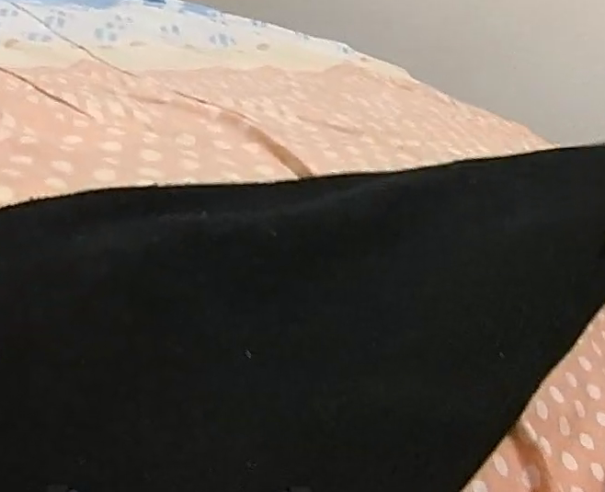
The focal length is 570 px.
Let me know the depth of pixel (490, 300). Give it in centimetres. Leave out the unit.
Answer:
24.8
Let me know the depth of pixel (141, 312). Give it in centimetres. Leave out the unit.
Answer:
15.3
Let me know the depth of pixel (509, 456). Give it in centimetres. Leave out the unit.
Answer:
21.6
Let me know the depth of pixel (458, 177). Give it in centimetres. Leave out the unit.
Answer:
30.2
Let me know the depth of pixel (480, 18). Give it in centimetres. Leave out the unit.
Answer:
136.9
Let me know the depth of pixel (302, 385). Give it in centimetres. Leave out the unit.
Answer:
16.4
